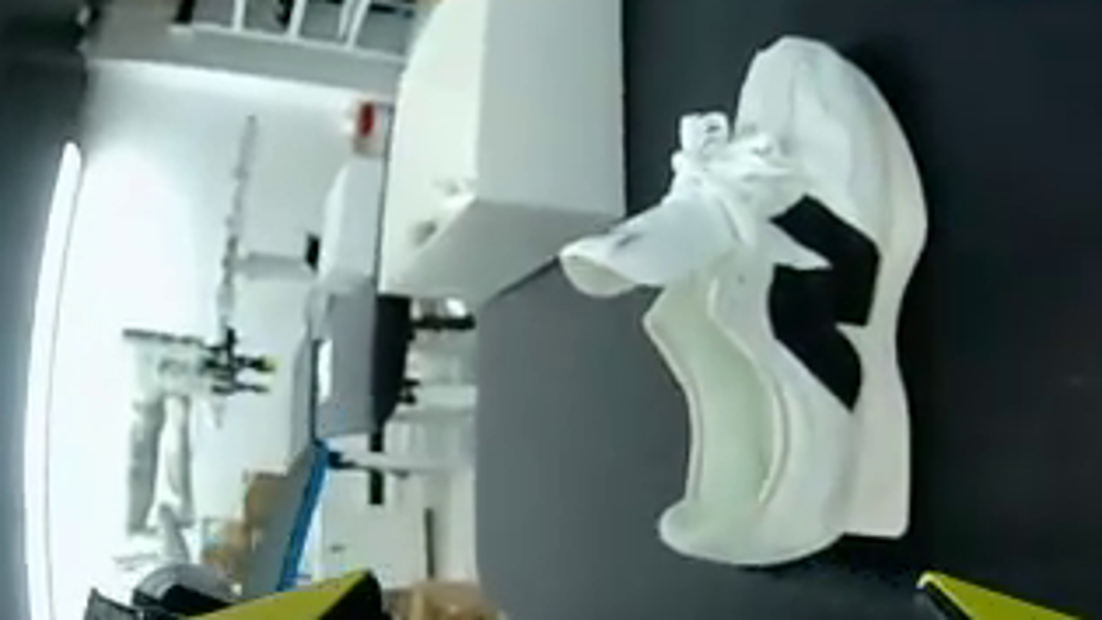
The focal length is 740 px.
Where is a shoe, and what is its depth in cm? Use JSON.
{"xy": [781, 236], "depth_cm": 35.7}
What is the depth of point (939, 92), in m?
0.364
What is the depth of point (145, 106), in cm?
399.0
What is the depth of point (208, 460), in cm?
373.6
